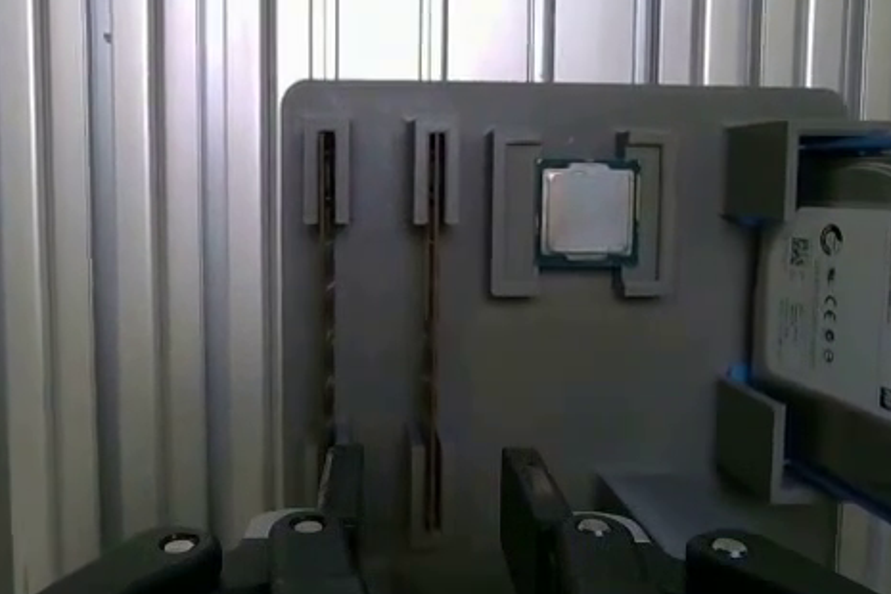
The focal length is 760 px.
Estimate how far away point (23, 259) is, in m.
0.268
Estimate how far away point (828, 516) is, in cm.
28.8
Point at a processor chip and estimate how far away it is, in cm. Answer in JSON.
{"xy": [591, 219], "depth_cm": 26.0}
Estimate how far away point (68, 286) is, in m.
0.270
